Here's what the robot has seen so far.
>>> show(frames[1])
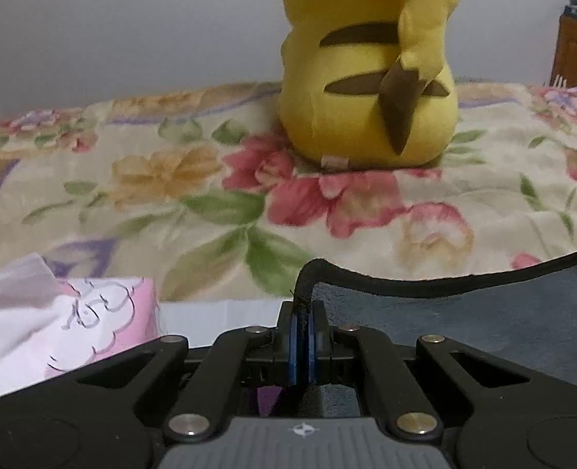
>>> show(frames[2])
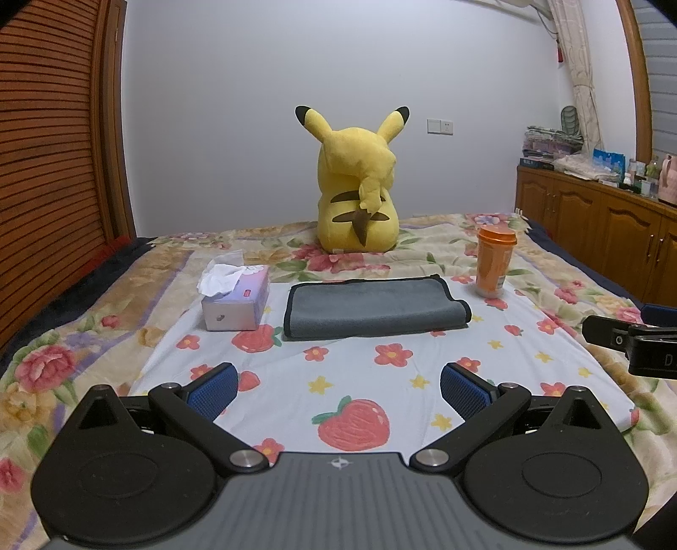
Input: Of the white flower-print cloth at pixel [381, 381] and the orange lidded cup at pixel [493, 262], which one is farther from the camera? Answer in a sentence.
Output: Of the orange lidded cup at pixel [493, 262] and the white flower-print cloth at pixel [381, 381], the one with the larger depth is the orange lidded cup.
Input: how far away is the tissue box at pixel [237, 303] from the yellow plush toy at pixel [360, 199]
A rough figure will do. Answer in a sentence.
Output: The real-world distance between the yellow plush toy at pixel [360, 199] and the tissue box at pixel [237, 303] is approximately 46 centimetres.
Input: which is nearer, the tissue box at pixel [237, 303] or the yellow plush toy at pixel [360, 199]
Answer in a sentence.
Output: In this photo, of the tissue box at pixel [237, 303] and the yellow plush toy at pixel [360, 199], the one closer to the camera is the tissue box.
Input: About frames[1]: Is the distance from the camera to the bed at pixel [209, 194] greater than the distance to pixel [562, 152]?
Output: No
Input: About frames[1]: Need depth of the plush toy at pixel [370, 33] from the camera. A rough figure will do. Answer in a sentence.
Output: The depth of the plush toy at pixel [370, 33] is 37 centimetres.
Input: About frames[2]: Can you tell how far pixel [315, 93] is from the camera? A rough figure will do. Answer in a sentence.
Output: Seen from the camera, pixel [315, 93] lies at a depth of 150 centimetres.
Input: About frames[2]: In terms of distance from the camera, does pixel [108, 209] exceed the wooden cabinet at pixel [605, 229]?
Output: No
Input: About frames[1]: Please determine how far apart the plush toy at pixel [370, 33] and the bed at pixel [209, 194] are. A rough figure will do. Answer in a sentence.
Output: The bed at pixel [209, 194] lies at a distance from the plush toy at pixel [370, 33] of about 25 centimetres.
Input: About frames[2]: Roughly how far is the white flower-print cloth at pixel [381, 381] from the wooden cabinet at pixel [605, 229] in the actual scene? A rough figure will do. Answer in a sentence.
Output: In the real scene, the white flower-print cloth at pixel [381, 381] and the wooden cabinet at pixel [605, 229] are separated by 146 centimetres, point to point.
